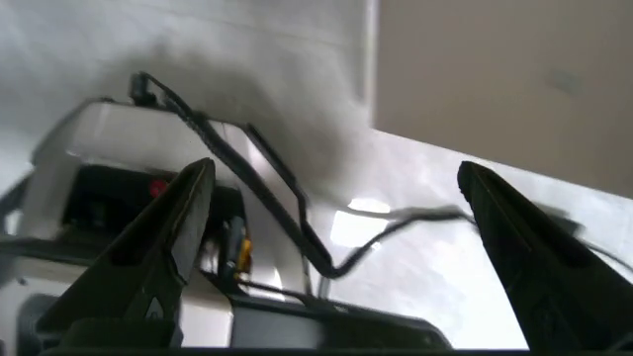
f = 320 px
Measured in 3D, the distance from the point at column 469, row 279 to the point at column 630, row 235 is fifteen inches.
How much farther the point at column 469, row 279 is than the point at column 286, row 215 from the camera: twelve inches.
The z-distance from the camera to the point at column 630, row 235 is thirty-one inches.
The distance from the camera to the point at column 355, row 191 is thirty-one inches.
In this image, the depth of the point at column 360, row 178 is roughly thirty-one inches.
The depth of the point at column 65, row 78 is twenty-nine inches.
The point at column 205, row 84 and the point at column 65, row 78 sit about twelve inches from each other.
